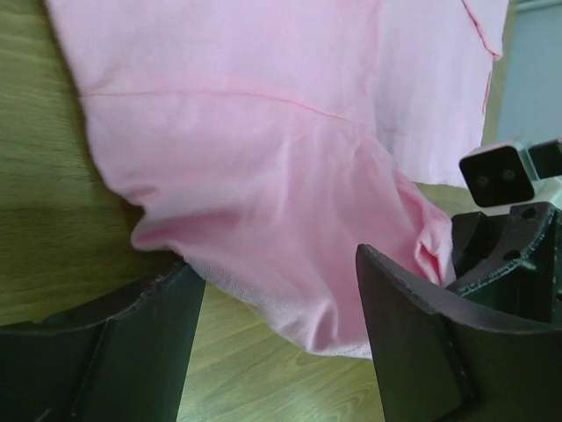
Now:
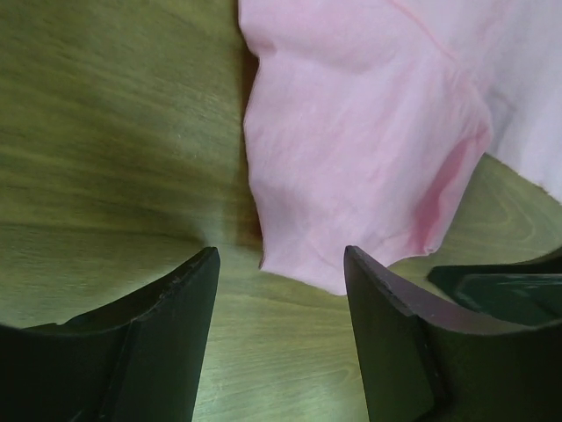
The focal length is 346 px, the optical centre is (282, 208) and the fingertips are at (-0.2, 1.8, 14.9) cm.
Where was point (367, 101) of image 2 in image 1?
[272, 190]
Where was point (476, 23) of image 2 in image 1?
[353, 81]
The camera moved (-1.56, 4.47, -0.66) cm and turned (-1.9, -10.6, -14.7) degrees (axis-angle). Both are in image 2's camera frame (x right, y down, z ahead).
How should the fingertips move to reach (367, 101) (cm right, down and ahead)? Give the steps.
In image 1: (272, 190)
Lens distortion: small
Without the rotation = (272, 190) rotated by (1.9, 10.6, 14.7) degrees = (342, 185)
Parallax in y = 185 - 101 = 84 px
Pixels from centre = 185 - 208 = -23 px
Depth = (focal length × move down - pixels from centre × move ahead) / parallax = (346 × 4.47 - (-23) × (-0.66)) / 84 = (1546.62 - 15.18) / 84 = 1531.44 / 84 = 18.2 cm
Right of the camera = (x - centre x) × depth / focal length = (367 - 282) × 18.2 / 346 = 4.5 cm
Down from the camera = (y - centre y) × depth / focal length = (101 - 208) × 18.2 / 346 = -5.6 cm
Offset = (right, down, depth) - fingertips = (4.5, -5.6, 18.2) - (-0.2, 1.8, 14.9) = (4.7, -7.4, 3.3) cm
Between the fingers? no
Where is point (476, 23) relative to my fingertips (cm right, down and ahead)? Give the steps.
In image 1: (353, 81)
Lens distortion: small
Without the rotation = (353, 81) rotated by (1.9, 10.6, 14.7) degrees = (459, 92)
Parallax in y = 92 - 23 = 69 px
Pixels from centre = 92 - 208 = -116 px
Depth = (focal length × move down - pixels from centre × move ahead) / parallax = (346 × 4.47 - (-116) × (-0.66)) / 69 = (1546.62 - 76.56) / 69 = 1470.06 / 69 = 21.3 cm
Right of the camera ≈ 12.1 cm
Down from the camera ≈ -11.5 cm
Offset = (right, down, depth) - fingertips = (12.1, -11.5, 21.3) - (-0.2, 1.8, 14.9) = (12.3, -13.3, 6.4) cm
Between the fingers? no
